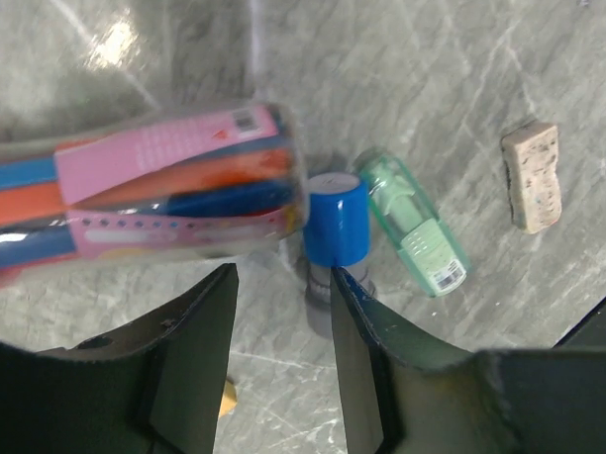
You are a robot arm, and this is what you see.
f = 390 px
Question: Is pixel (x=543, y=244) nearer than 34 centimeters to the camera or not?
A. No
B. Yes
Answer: B

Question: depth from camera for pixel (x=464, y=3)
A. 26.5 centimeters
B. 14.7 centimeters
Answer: B

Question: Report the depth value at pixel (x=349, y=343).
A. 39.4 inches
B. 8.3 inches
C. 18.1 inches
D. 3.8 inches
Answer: D

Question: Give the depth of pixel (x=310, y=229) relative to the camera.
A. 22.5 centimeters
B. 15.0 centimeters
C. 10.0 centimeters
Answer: B

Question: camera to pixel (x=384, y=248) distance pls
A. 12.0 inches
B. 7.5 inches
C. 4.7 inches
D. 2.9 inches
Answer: B

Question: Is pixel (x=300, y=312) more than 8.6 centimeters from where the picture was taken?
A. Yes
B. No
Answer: A

